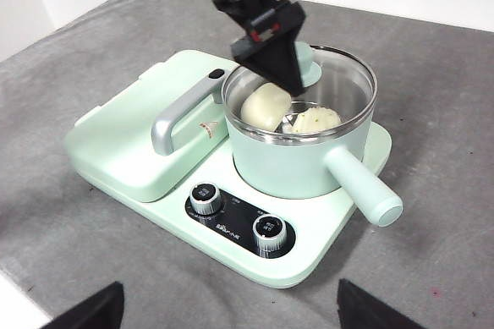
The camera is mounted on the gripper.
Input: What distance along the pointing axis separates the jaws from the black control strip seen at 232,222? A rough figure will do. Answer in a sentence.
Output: Measured along the approach axis, the fingertips are short of the black control strip seen at 232,222 by 27 cm.
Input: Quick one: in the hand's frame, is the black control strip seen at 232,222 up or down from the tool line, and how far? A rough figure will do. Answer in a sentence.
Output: The up/down move of the end effector in its own frame that lines it up with the black control strip seen at 232,222 is 9 cm down.
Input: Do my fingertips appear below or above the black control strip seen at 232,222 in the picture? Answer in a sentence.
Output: In the picture, the fingertips are below the black control strip seen at 232,222.
